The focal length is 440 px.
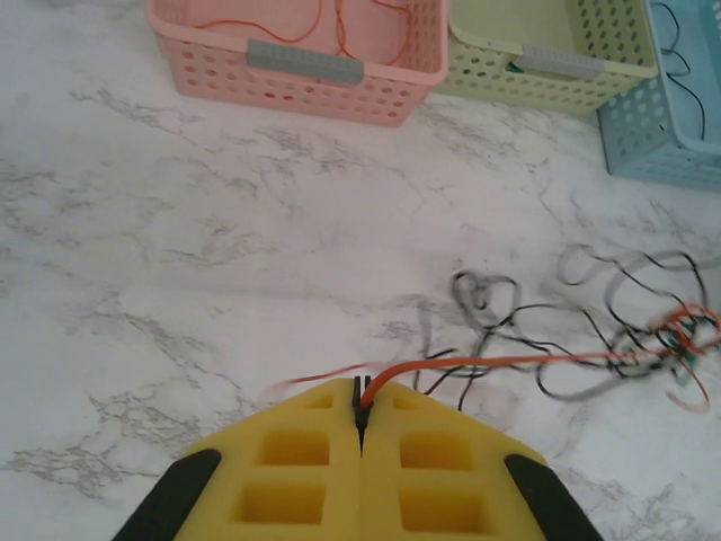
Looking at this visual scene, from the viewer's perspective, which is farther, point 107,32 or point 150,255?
point 107,32

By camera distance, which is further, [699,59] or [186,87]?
[699,59]

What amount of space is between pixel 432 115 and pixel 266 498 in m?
0.40

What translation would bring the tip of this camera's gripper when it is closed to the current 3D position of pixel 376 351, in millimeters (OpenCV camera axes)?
(13, 33, 245)

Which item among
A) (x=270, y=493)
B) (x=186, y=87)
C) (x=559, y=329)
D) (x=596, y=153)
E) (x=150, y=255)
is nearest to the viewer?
(x=270, y=493)

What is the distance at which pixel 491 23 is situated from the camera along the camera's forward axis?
46.3 centimetres

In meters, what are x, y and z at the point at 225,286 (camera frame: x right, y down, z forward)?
(-0.098, 0.013, 0.324)

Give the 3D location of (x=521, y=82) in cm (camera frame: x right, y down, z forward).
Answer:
(14.8, -17.0, 39.8)

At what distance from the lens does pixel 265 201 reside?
35.0 centimetres

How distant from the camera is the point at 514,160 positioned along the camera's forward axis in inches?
16.75

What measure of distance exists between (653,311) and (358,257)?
296 millimetres

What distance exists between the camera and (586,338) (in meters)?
0.39

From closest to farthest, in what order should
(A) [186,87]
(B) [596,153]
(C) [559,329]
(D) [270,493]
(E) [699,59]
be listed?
(D) [270,493] → (A) [186,87] → (C) [559,329] → (B) [596,153] → (E) [699,59]

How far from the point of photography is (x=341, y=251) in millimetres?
355

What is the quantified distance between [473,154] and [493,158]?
0.071 ft

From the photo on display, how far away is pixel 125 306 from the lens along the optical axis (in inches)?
11.95

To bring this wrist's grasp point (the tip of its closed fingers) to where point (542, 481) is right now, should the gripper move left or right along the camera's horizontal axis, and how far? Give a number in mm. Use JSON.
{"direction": "right", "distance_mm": 24}

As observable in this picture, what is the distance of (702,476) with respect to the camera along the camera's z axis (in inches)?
15.13

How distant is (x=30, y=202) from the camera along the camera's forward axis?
1.002ft

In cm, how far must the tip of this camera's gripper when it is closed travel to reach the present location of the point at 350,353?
24.2

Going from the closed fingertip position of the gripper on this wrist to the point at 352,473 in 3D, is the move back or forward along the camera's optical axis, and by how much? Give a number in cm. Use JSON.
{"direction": "back", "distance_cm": 3.5}

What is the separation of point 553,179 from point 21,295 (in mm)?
453

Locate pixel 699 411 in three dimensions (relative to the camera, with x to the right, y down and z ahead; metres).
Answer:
(0.315, 0.131, 0.402)

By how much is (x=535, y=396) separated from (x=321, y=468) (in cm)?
34.8

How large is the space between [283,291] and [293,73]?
0.16 meters

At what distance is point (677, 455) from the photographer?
1.257 feet

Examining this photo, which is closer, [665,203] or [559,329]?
[559,329]
